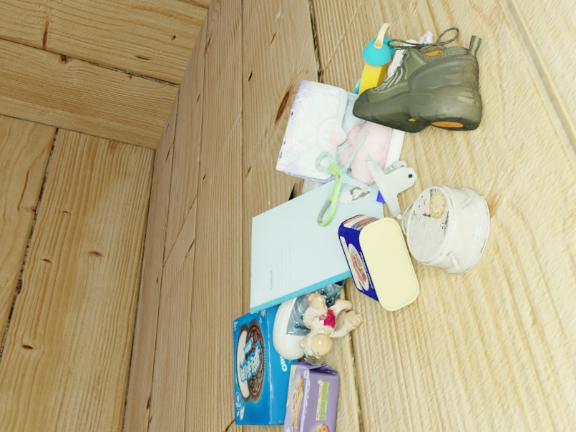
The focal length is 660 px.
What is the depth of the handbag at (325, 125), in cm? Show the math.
Endpoints: (333, 85), (308, 179)
True size ≈ 16.2 cm
Size in the image = √((333 - 308)² + (179 - 85)²) = 97 px
Depth = focal length × true size / size in the image = 660 × 16.2 / 97 = 110.2 cm
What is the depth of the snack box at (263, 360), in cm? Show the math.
Endpoints: (264, 309), (267, 424)
True size ≈ 20.6 cm
Size in the image = √((267 - 264)² + (424 - 309)²) = 115 px
Depth = focal length × true size / size in the image = 660 × 20.6 / 115 = 118.2 cm
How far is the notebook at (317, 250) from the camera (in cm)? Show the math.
Endpoints: (250, 263), (384, 213)
True size ≈ 22.1 cm
Size in the image = √((384 - 250)² + (263 - 213)²) = 143 px
Depth = focal length × true size / size in the image = 660 × 22.1 / 143 = 102.0 cm
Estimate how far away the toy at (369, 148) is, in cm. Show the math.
Endpoints: (377, 124), (357, 179)
True size ≈ 9.1 cm
Size in the image = √((377 - 357)² + (179 - 124)²) = 59 px
Depth = focal length × true size / size in the image = 660 × 9.1 / 59 = 101.8 cm
